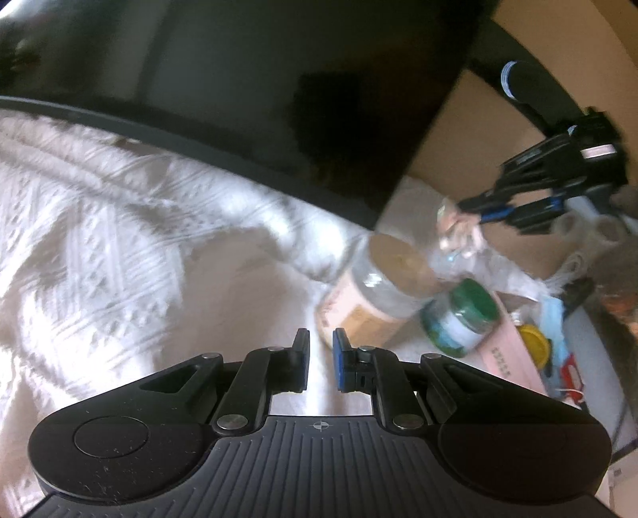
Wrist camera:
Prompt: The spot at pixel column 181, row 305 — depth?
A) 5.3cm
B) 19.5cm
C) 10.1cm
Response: B) 19.5cm

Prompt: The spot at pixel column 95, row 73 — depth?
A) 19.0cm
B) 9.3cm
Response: A) 19.0cm

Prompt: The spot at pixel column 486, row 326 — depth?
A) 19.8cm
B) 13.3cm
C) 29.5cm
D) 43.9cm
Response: C) 29.5cm

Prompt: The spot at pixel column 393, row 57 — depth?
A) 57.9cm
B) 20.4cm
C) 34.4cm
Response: B) 20.4cm

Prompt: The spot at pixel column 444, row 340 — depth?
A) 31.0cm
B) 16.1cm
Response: A) 31.0cm

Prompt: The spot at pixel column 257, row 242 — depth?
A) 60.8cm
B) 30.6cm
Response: B) 30.6cm

